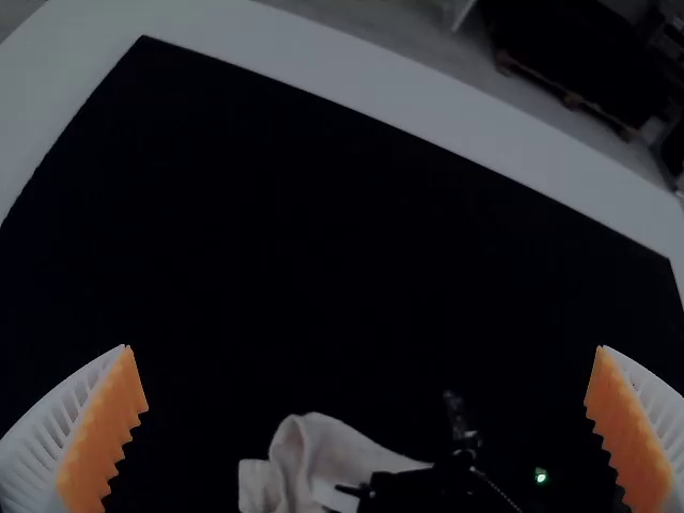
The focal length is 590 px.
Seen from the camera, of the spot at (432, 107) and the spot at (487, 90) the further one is the spot at (487, 90).
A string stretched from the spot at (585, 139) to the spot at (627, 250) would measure 228.7 centimeters.
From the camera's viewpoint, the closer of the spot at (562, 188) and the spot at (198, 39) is the spot at (198, 39).
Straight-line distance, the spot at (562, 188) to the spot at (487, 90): 200.3 centimeters.
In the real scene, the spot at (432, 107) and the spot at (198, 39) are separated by 40.2 centimeters, point to point.
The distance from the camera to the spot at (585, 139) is 300.2 centimeters.
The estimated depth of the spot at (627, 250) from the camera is 94.2 centimeters.
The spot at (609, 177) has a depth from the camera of 110.4 centimeters.
